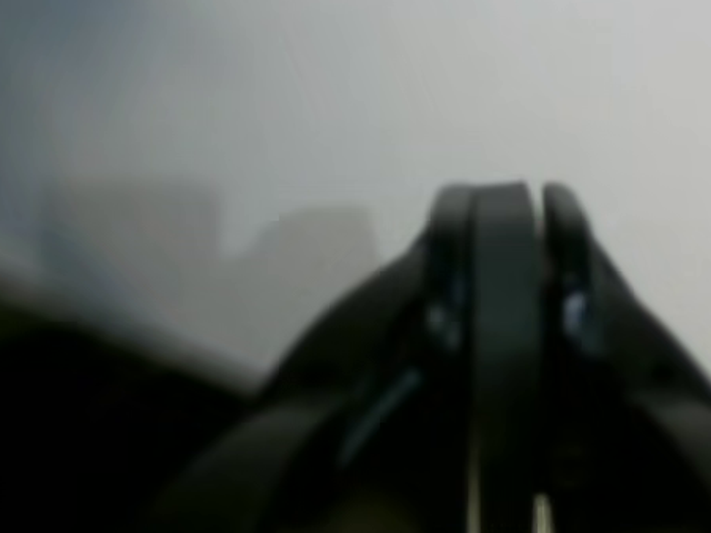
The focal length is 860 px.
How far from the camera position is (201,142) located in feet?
0.803

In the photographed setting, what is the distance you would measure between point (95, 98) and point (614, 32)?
14.1cm

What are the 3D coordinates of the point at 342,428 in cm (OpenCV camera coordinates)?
(-0.1, 1.5, 8.0)

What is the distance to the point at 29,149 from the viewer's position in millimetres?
255

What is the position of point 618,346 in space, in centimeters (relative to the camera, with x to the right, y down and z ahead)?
(2.8, 0.8, 8.7)

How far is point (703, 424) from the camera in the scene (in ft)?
0.241

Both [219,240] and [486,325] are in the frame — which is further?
[219,240]

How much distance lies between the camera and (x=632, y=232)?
0.693 ft

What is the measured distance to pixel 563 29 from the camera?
0.687ft

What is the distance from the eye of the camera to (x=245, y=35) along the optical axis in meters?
0.236

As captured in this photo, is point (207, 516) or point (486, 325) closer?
point (207, 516)

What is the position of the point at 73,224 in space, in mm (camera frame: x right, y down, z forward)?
(-77, -11, 256)

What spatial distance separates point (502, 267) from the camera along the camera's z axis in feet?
0.328

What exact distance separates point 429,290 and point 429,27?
0.138m

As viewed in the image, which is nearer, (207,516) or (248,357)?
(207,516)

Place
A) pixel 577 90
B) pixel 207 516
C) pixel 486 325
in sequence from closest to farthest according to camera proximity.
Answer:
pixel 207 516 < pixel 486 325 < pixel 577 90

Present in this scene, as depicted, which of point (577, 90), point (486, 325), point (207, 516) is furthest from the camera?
point (577, 90)

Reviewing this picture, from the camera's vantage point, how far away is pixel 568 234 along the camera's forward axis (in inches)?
4.03

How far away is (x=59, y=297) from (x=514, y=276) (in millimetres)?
186

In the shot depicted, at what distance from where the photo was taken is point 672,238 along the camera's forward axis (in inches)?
8.20

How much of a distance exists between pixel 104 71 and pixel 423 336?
0.182 m

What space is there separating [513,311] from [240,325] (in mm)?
163

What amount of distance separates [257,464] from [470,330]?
3.2cm
